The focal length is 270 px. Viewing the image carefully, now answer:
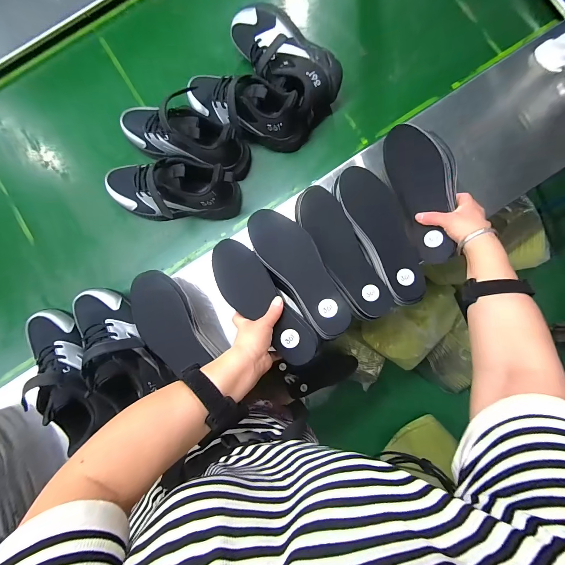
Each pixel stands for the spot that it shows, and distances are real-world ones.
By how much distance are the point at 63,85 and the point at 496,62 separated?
86.0 centimetres

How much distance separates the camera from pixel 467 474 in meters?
0.257

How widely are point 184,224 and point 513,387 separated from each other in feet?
1.920

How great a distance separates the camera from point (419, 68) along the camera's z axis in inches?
21.15

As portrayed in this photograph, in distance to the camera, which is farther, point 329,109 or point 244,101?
point 329,109

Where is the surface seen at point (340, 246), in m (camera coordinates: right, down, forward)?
(0.097, -0.060, 0.452)

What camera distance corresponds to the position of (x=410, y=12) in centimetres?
54.4

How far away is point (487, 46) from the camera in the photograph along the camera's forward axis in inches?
21.48

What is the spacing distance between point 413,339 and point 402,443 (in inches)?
21.07

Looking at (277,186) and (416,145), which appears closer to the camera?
(416,145)

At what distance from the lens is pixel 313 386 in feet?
3.250

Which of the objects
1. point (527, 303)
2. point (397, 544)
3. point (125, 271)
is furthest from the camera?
point (125, 271)

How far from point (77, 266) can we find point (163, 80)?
0.415 metres

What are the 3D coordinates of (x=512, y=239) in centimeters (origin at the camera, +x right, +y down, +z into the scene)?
(61.6, -11.5, 72.6)

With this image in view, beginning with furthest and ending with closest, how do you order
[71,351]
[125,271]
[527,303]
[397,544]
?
[125,271]
[71,351]
[527,303]
[397,544]

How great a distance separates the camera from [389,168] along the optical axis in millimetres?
476

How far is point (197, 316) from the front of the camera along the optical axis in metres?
0.480

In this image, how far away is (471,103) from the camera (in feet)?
1.706

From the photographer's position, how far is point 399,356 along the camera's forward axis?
2.858 feet

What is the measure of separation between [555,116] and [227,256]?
0.679m

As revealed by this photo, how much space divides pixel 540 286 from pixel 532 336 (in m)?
1.197

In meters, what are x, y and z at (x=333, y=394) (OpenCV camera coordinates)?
(0.192, 0.418, 1.012)

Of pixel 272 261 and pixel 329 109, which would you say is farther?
pixel 329 109
